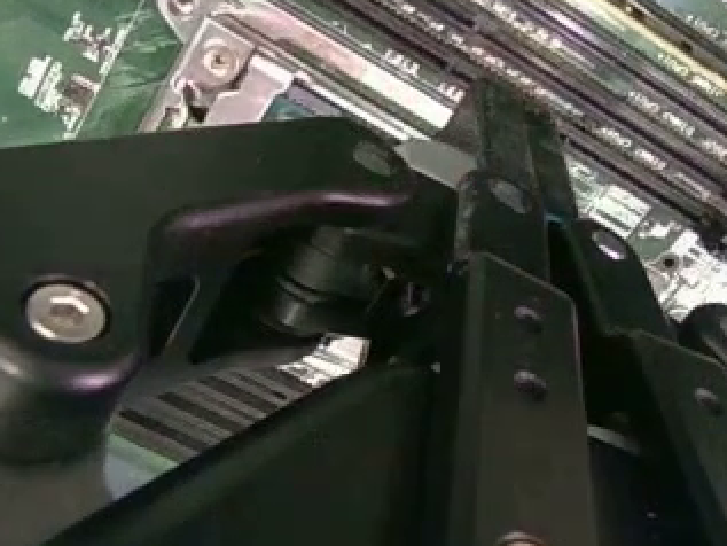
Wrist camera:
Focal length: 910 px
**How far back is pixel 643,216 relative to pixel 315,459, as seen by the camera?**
Around 0.134 m.

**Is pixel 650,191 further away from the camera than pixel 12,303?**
Yes.

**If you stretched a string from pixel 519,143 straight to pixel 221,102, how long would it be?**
Around 0.077 m.

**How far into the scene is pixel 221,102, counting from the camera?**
Around 0.192 m.

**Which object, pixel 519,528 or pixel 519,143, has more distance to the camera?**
Pixel 519,143.

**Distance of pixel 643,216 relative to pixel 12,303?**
Around 0.166 m.

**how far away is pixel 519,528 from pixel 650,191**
Around 0.149 m.

